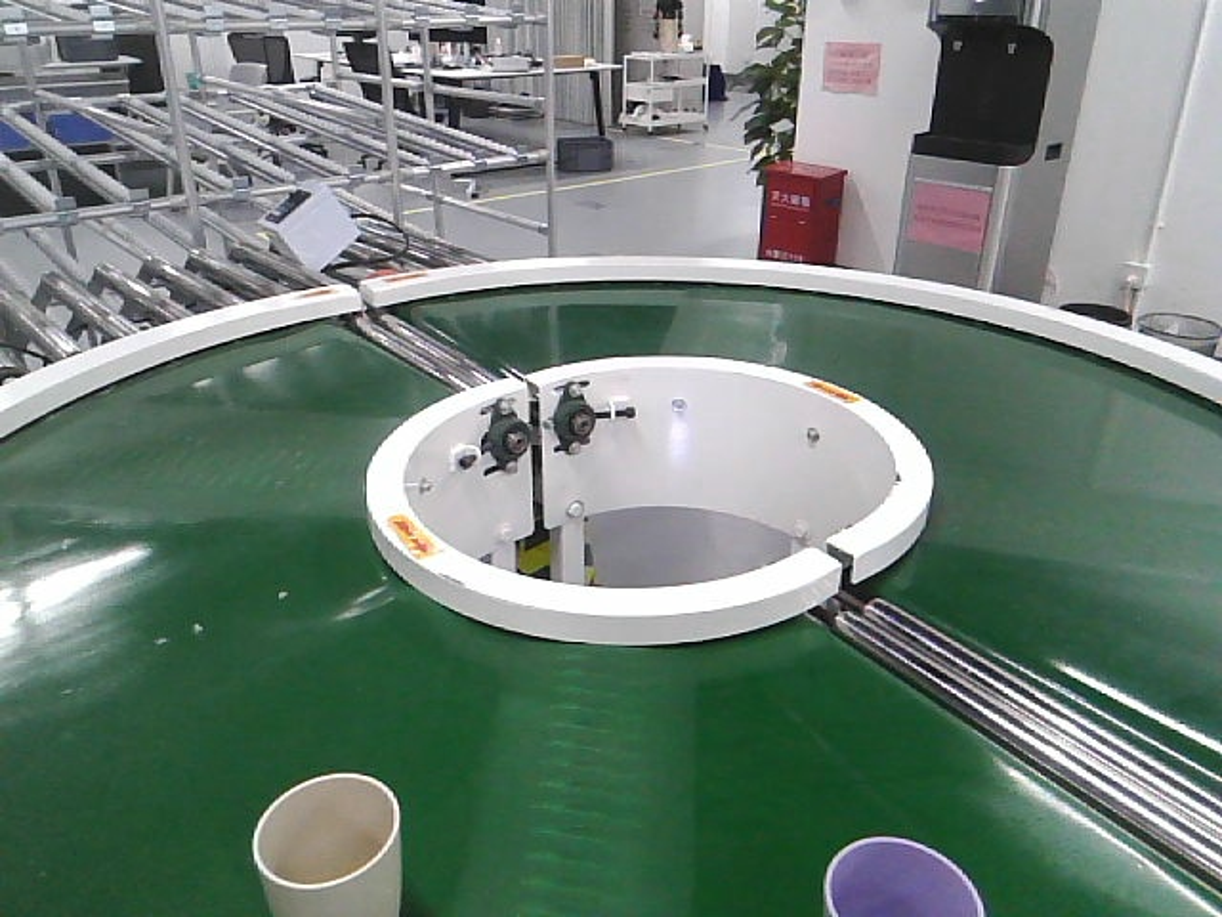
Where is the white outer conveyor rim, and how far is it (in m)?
(27, 386), 1.250 m
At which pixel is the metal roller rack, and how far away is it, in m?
(180, 163), 2.330 m
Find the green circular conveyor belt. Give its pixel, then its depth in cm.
(203, 614), 88.2 cm
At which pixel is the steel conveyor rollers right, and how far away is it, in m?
(1060, 738), 0.737 m
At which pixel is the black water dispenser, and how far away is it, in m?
(986, 193), 3.298 m
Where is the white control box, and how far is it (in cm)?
(312, 228), 203.4 cm
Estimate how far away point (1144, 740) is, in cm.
73.4
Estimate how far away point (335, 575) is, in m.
0.939
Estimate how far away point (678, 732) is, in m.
0.735
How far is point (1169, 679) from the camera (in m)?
0.787
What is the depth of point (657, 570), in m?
2.386
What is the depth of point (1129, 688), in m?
0.783
